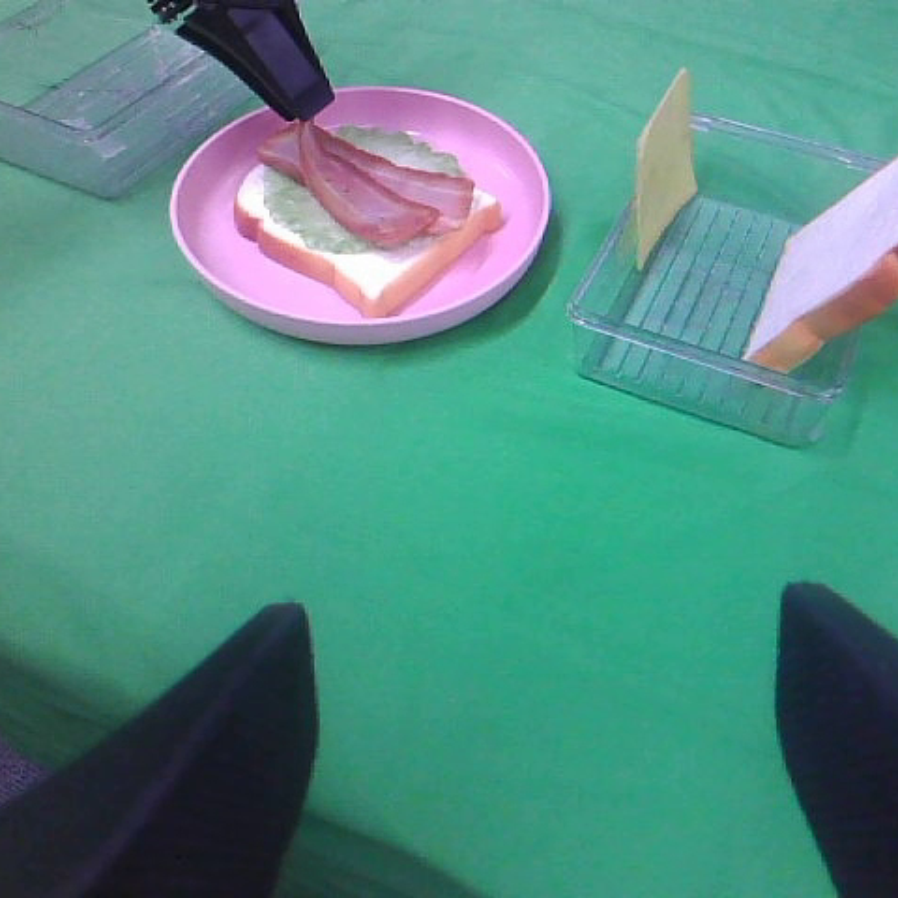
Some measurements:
Query: If the gripper fingers can only open to 3 in, is the sandwich at (x=365, y=210) narrow enough to fit between them?
[A] No [B] Yes
Result: [A]
Query: Which way, right or left, should the plate at (x=264, y=290) be shifted to be centred horizontally in the image?
[A] left [B] right
Result: [B]
